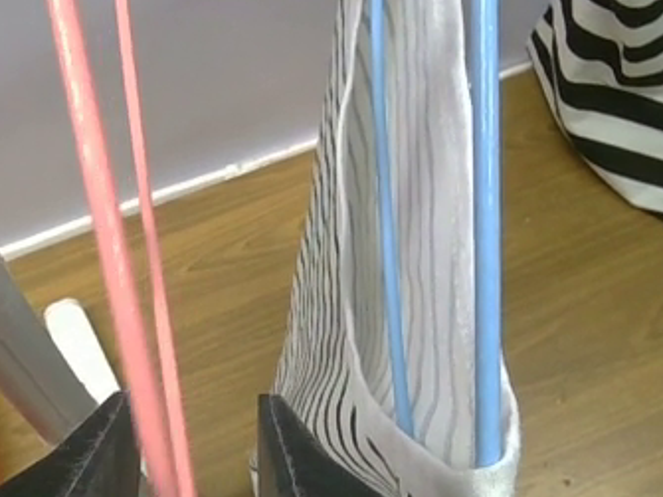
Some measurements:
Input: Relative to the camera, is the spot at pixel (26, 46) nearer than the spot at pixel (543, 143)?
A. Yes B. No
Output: A
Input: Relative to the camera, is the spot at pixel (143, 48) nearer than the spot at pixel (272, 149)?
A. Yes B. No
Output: A
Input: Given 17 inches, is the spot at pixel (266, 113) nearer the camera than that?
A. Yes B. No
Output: B
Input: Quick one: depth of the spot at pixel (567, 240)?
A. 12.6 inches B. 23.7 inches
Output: B
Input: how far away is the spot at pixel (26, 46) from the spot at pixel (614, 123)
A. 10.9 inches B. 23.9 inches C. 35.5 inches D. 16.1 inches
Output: D
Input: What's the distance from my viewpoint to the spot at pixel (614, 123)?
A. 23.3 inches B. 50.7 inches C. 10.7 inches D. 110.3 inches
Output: A
